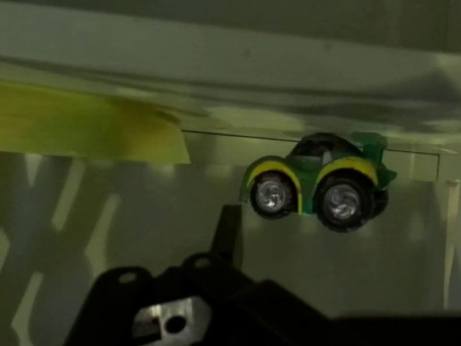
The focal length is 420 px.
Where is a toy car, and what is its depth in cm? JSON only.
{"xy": [312, 172], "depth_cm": 21.4}
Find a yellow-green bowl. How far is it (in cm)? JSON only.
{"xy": [39, 118], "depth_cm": 14.4}
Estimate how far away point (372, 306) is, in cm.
33.9
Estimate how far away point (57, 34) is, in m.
0.10
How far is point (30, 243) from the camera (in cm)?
31.4
